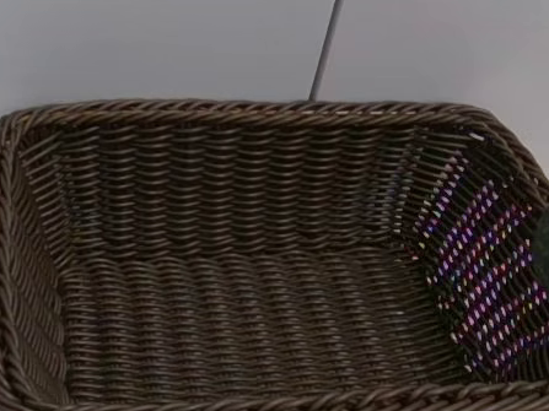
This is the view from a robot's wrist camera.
In camera coordinates, the dark brown basket near column 238, row 268 has a depth of 19 inches.
The distance from the camera to the surface at column 322, row 324 is 19 inches.
Relative to the camera, the surface at column 81, row 198 sits at a depth of 18 inches.
As for the surface at column 415, row 351 and the surface at column 30, row 376, the farther away is the surface at column 415, row 351.
